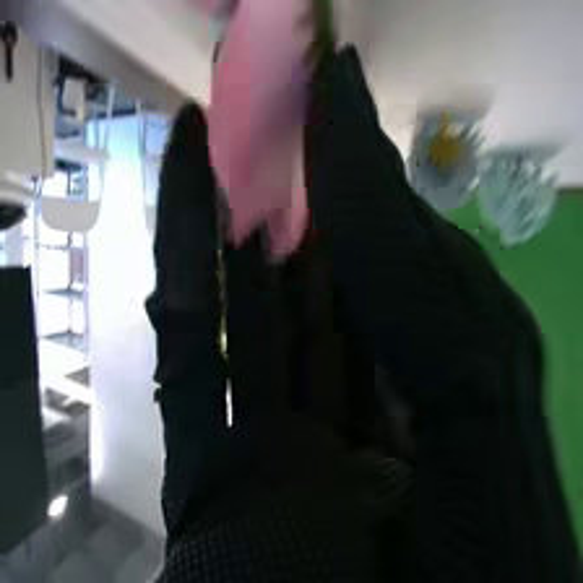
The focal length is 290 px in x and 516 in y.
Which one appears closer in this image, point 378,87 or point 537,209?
point 378,87

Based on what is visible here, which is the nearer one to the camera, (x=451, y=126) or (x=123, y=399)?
(x=451, y=126)

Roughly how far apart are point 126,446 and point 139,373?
45.4 centimetres

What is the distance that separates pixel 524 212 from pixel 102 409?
346.4 cm

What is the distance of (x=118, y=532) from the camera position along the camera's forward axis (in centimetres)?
291.3

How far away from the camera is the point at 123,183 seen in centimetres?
270.3

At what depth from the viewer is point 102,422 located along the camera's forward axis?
2.899 m

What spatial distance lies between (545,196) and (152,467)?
311.6 centimetres

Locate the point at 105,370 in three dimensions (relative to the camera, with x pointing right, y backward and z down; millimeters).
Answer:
(-1852, -2862, 450)

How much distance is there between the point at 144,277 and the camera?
2.670 metres

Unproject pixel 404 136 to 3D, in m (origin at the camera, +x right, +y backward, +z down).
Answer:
(0.067, -0.177, -0.052)

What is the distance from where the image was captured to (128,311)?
274.0 cm

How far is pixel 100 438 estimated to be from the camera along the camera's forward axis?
291.7 centimetres

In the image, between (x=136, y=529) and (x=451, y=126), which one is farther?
(x=136, y=529)

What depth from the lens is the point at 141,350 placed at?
107.00 inches

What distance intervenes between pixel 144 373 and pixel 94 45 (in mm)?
2954

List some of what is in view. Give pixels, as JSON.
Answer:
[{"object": "pink flower", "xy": [261, 123]}]

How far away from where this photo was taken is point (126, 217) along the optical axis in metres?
2.708
